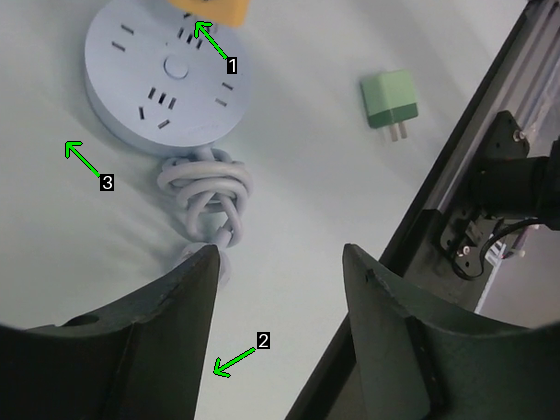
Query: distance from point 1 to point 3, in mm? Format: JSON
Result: {"answer_mm": 110}
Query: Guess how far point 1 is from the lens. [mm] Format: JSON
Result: {"answer_mm": 228}
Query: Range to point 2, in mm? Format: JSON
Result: {"answer_mm": 261}
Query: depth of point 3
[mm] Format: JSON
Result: {"answer_mm": 218}
